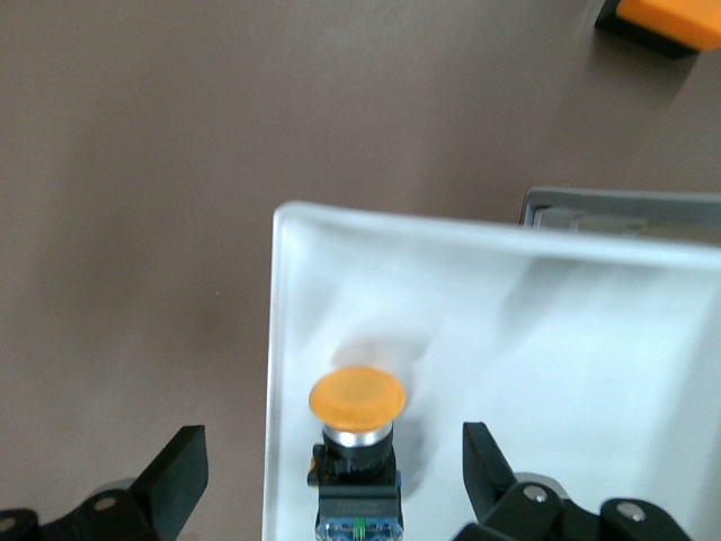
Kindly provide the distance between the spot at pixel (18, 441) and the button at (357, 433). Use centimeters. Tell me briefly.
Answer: Approximately 46.9 cm.
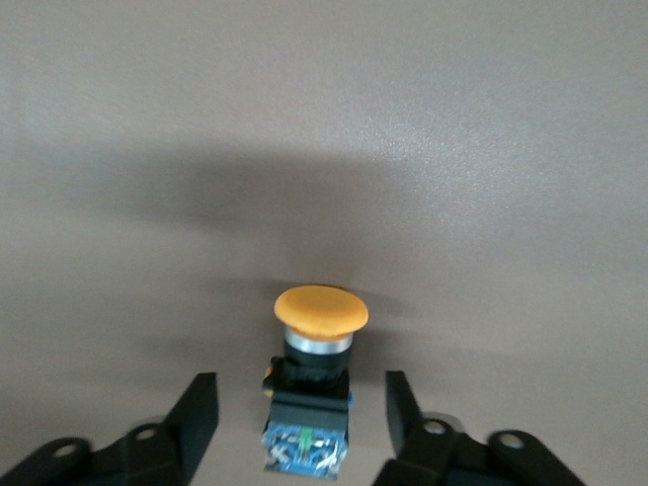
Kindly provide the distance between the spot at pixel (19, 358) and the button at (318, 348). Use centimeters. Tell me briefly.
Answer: Approximately 15.7 cm.
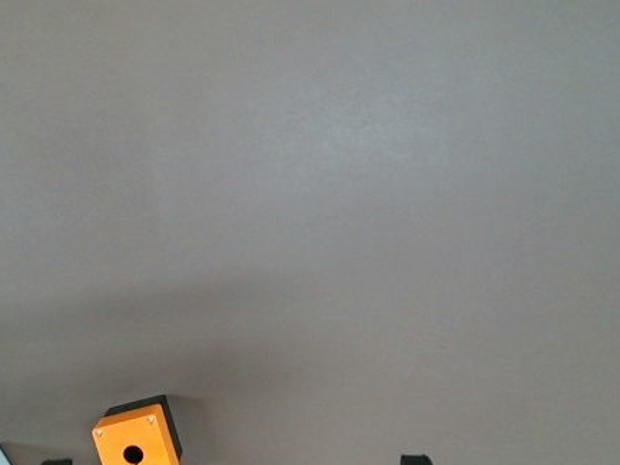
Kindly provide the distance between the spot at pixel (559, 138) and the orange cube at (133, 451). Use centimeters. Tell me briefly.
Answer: Approximately 58.6 cm.
